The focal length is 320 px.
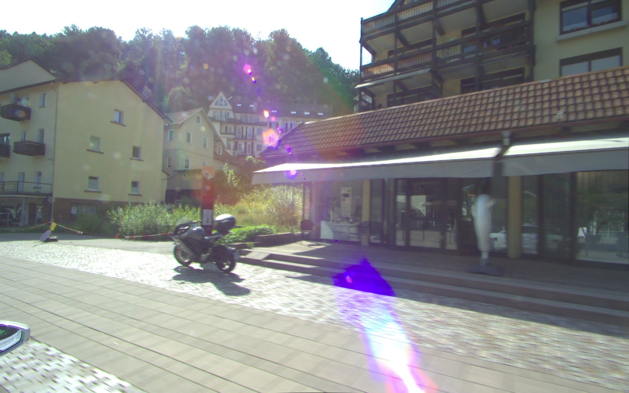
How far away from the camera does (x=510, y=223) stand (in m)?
8.57

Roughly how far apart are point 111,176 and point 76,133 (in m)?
4.79

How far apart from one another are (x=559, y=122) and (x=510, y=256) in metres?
3.40

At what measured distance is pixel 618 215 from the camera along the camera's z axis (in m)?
7.47

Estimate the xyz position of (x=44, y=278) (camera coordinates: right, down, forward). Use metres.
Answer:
(-5.77, 1.55, 6.86)

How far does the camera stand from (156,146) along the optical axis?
3738 cm

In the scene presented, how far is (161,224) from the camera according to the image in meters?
17.9

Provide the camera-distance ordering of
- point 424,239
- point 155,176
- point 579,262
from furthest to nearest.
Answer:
point 155,176
point 424,239
point 579,262

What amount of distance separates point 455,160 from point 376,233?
5.06 meters

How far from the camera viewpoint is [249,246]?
9536 mm

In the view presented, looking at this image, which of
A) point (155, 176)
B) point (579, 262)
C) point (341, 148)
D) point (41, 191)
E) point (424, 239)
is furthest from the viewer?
point (155, 176)

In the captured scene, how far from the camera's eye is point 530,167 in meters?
5.82

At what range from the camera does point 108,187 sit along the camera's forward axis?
32.3 meters

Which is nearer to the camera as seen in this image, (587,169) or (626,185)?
(587,169)

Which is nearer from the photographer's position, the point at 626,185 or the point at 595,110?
the point at 595,110

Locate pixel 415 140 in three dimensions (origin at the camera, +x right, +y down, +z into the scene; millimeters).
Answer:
(2737, -1628, 8705)

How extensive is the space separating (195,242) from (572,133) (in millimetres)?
9147

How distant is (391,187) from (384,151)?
2.47m

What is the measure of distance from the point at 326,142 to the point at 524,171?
602 cm

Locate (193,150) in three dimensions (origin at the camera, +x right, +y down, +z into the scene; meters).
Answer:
(-17.60, -7.24, 46.62)

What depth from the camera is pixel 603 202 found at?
7.31 metres

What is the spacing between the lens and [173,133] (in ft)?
147

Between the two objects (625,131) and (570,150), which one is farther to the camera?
(625,131)
